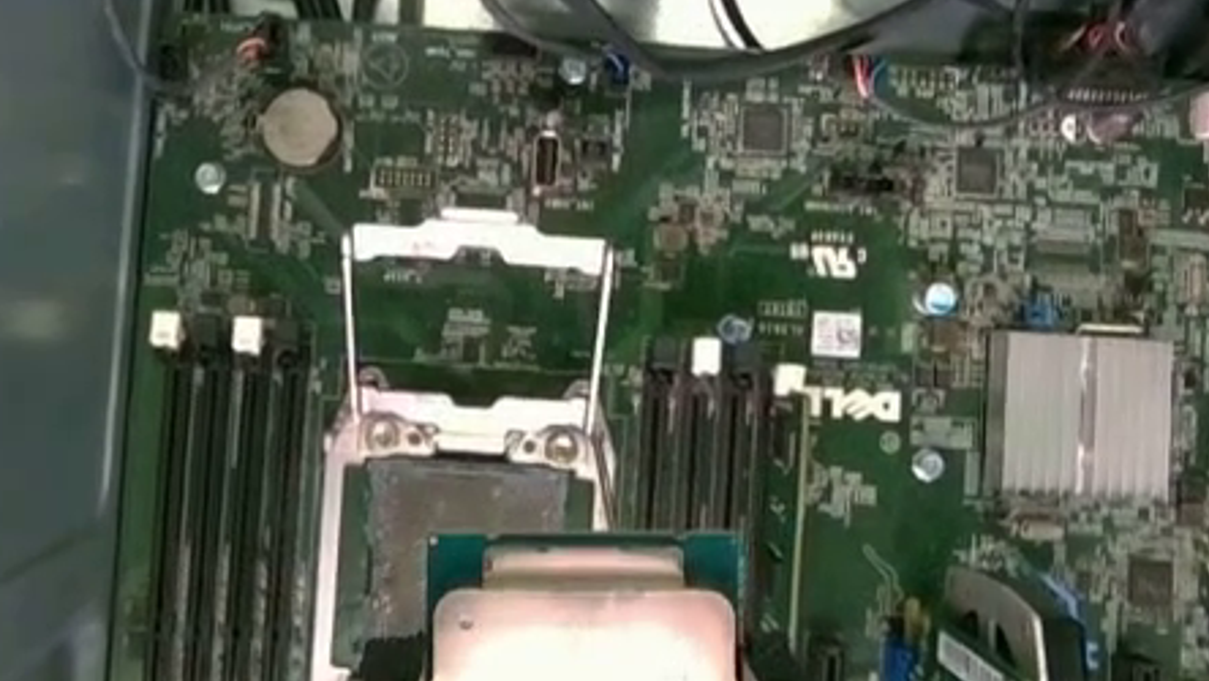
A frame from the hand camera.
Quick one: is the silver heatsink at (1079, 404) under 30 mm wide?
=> No.
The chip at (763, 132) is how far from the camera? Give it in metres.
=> About 0.29 m.
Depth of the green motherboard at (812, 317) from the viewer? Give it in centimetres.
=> About 29 cm.
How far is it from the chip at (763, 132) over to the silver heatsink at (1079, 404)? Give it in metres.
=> About 0.11 m.
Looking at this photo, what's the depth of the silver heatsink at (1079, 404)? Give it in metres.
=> About 0.27 m.
